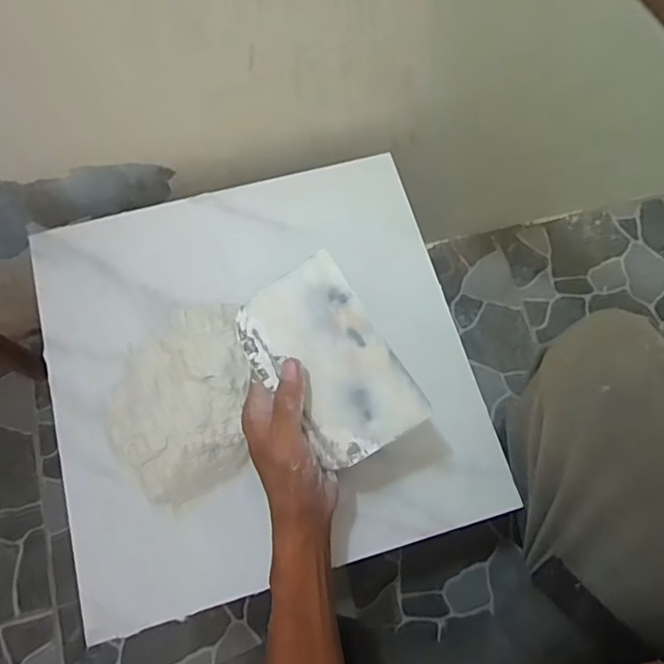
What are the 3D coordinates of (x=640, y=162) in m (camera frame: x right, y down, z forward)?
(0.547, -0.302, 0.967)

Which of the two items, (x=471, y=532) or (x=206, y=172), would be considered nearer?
(x=206, y=172)

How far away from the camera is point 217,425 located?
466mm

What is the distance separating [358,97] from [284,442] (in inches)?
14.67

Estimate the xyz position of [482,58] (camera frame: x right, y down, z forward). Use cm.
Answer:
(25.7, -46.9, 93.2)

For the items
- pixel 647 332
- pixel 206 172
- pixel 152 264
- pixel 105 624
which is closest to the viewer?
pixel 647 332

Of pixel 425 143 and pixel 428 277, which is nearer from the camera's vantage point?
pixel 428 277

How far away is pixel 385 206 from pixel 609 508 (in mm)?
340

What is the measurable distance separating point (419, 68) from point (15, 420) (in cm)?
70.9

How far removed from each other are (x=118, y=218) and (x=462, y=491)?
43.8 centimetres

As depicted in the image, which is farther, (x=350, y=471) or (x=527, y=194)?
(x=527, y=194)

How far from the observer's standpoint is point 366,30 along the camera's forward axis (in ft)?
1.582

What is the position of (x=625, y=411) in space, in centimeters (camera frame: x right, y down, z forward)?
(21.0, 5.7, 39.0)

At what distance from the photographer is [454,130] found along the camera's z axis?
98.1 centimetres

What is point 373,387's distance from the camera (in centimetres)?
39.1

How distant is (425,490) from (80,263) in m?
0.402

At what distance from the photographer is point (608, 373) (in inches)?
15.67

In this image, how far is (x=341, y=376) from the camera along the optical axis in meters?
0.395

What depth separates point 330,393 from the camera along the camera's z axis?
1.299 ft

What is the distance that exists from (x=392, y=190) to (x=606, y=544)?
1.235 feet

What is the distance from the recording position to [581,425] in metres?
0.408

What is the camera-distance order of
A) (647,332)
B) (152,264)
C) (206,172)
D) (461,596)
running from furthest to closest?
(461,596), (206,172), (152,264), (647,332)

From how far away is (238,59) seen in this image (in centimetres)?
47.4
